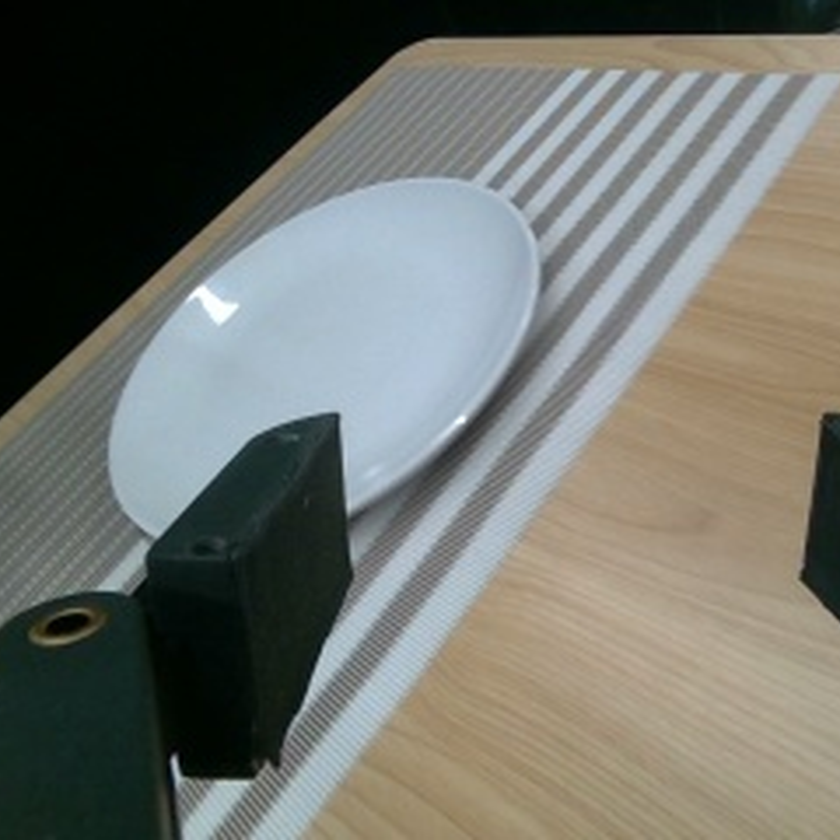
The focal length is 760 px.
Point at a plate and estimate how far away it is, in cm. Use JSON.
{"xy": [362, 320], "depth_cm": 34.4}
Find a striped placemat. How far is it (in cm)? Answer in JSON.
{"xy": [635, 159], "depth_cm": 34.3}
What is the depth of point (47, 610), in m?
0.07
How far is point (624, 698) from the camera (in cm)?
19.8
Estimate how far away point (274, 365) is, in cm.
34.7
